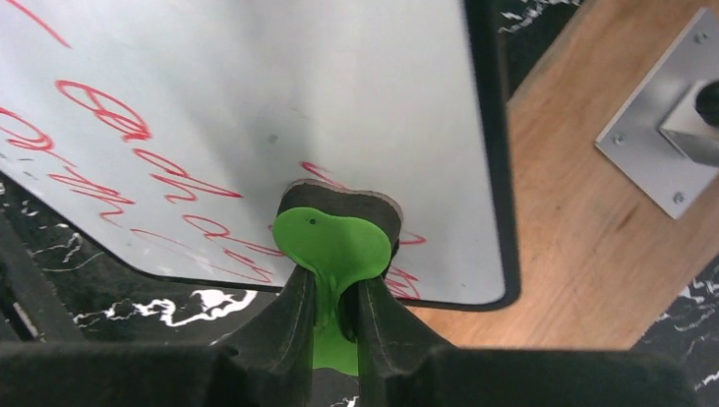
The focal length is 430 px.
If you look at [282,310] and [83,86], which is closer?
[282,310]

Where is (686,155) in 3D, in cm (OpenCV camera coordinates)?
(22.0, -3.2, 29.5)

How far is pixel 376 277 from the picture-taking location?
0.406 ft

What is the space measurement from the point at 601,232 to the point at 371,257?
9.70 inches

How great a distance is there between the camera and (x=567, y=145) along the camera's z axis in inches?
10.83

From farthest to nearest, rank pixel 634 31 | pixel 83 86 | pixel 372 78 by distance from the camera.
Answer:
pixel 634 31, pixel 83 86, pixel 372 78

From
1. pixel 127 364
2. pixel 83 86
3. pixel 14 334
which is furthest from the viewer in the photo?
pixel 14 334

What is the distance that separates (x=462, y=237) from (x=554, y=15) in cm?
19.2

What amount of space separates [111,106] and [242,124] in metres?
0.043

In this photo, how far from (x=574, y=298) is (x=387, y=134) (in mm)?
272

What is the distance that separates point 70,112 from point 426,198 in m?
0.115

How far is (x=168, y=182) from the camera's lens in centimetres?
15.3

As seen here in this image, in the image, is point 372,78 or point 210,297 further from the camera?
point 210,297

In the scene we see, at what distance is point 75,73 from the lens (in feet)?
0.382

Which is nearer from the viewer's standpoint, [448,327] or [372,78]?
[372,78]

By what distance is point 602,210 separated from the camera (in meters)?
0.298

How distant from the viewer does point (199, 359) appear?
33 millimetres

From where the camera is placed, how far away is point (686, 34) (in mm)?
268

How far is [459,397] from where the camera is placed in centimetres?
3.3

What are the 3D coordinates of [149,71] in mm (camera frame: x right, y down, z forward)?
(-55, -35, 109)

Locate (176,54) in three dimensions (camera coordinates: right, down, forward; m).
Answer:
(-0.045, -0.036, 0.103)

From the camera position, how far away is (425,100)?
98 millimetres

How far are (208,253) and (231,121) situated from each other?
0.098 meters
